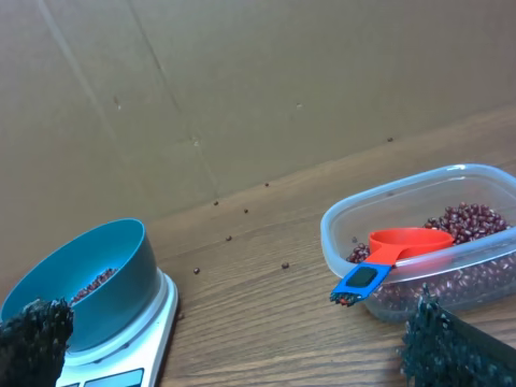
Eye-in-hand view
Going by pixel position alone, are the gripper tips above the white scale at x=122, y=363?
yes

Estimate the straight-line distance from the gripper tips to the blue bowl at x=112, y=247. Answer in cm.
40 cm

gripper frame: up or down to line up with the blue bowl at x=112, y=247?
down

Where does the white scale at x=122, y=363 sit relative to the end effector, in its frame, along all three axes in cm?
left by 12 cm, down by 22 cm, forward by 17 cm

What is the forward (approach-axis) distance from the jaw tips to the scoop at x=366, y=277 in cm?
10 cm

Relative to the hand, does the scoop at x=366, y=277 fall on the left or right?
right

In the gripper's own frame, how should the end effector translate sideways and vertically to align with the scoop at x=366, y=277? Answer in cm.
right by 8 cm, down by 7 cm

